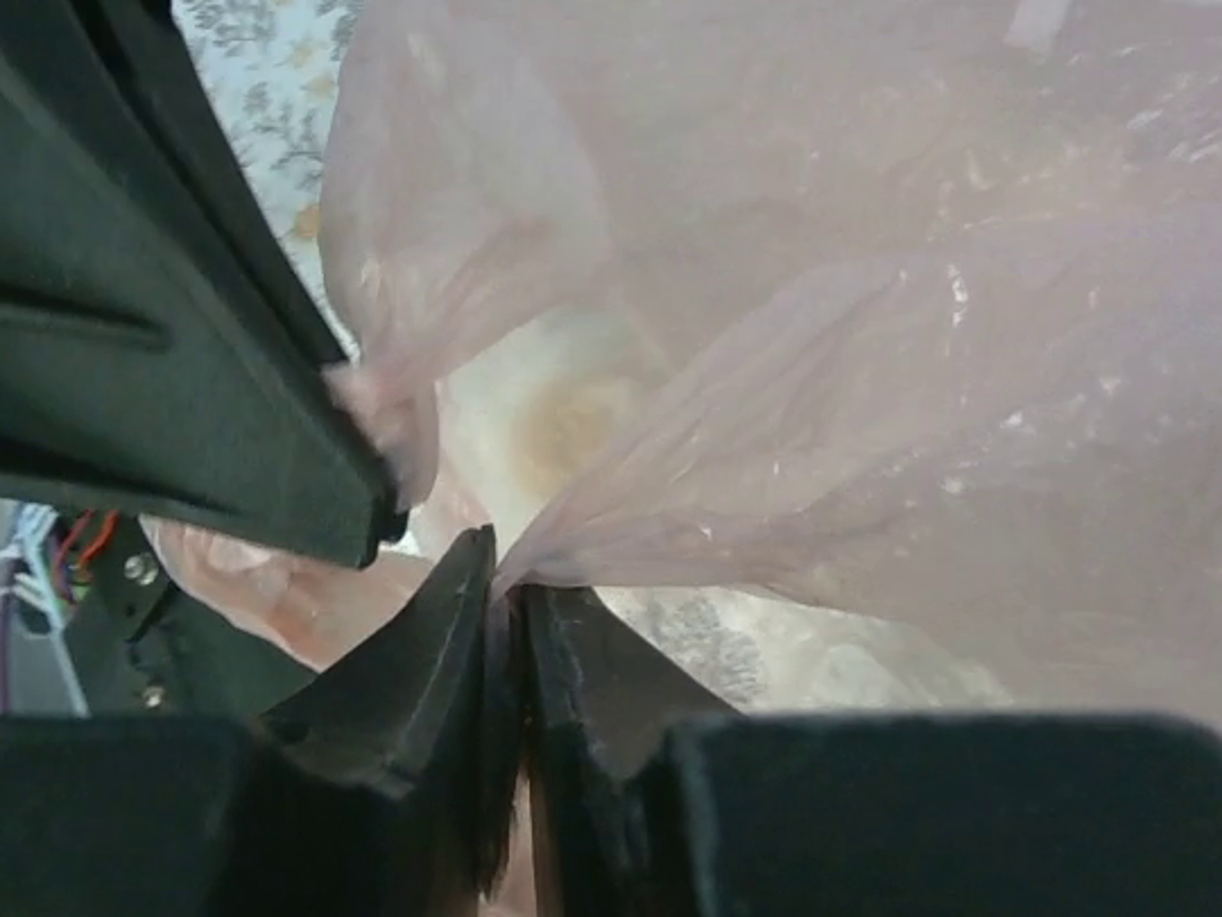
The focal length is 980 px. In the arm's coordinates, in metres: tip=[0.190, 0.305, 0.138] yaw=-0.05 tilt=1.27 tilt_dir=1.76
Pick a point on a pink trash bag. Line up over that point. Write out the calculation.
Pink trash bag: pixel (892, 202)
Where the gripper would land: (506, 550)
Gap right in the picture ≈ 0.030 m
Gap up in the picture ≈ 0.111 m
Picture right, in the arm's axes = (cos(yaw), sin(yaw)) = (cos(-0.05), sin(-0.05)) = (0.999, -0.050)
Picture up, in the arm's axes = (-sin(yaw), cos(yaw)) = (0.050, 0.999)
Move = gap right × picture right + gap up × picture up = 0.030 × (0.999, -0.050) + 0.111 × (0.050, 0.999) = (0.036, 0.109) m
Target = tip + move = (0.190, 0.305) + (0.036, 0.109) = (0.226, 0.414) m
Distance to move = √(0.036² + 0.109²) = 0.115 m
Lined up already (within 0.02 m)? 0.115 ≥ 0.02, so no
